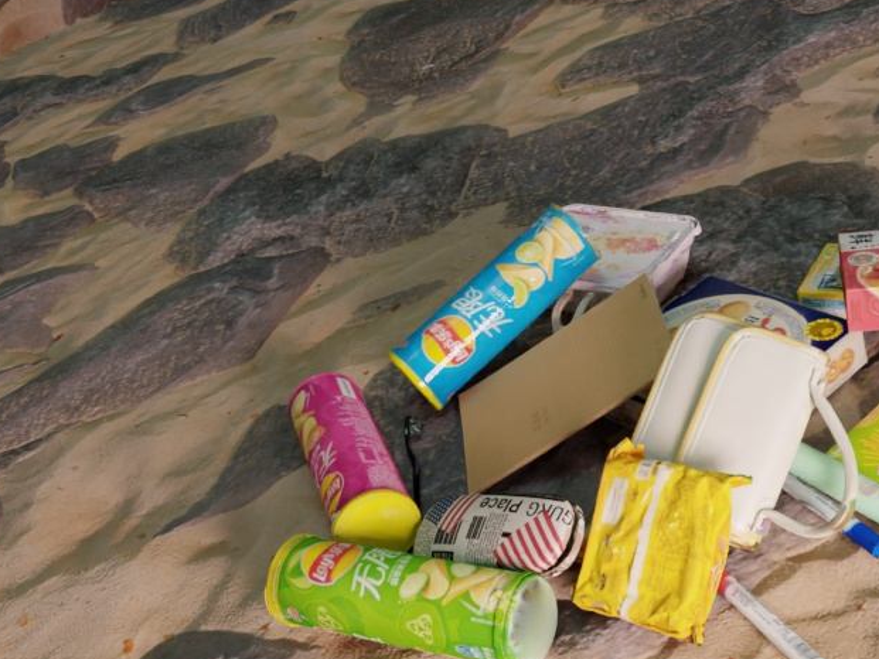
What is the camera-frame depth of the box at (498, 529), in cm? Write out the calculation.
Edges: (423, 515), (582, 542)
Physical size parallel to the image plane ~ 12.2 cm
Size in pixels = sqrt((582 - 423)**2 + (542 - 515)**2) = 161 px
Focal length ~ 1300 px
Depth = focal length * physical size / size in pixels = 1300 * 12.2 / 161 = 98.5 cm
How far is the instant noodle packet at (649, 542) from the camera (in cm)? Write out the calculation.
Edges: (682, 464), (632, 623)
Physical size parallel to the image plane ~ 11.9 cm
Size in pixels = sqrt((682 - 632)**2 + (623 - 464)**2) = 167 px
Depth = focal length * physical size / size in pixels = 1300 * 11.9 / 167 = 92.6 cm
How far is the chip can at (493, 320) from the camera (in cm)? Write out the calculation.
Edges: (413, 384), (580, 227)
Physical size parallel to the image plane ~ 21.3 cm
Size in pixels = sqrt((580 - 413)**2 + (384 - 227)**2) = 229 px
Depth = focal length * physical size / size in pixels = 1300 * 21.3 / 229 = 120.9 cm
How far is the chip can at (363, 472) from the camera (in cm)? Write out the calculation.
Edges: (308, 377), (393, 550)
Physical size parallel to the image plane ~ 16.5 cm
Size in pixels = sqrt((393 - 308)**2 + (550 - 377)**2) = 193 px
Depth = focal length * physical size / size in pixels = 1300 * 16.5 / 193 = 111.1 cm
